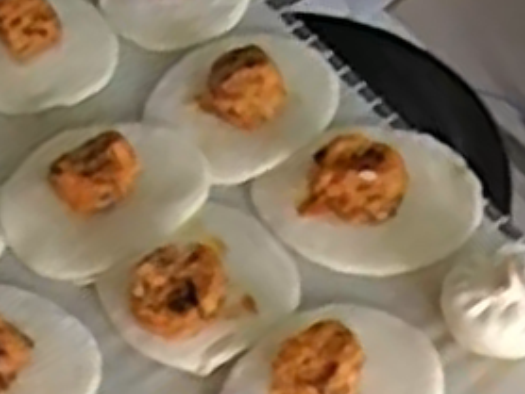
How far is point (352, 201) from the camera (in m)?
0.633
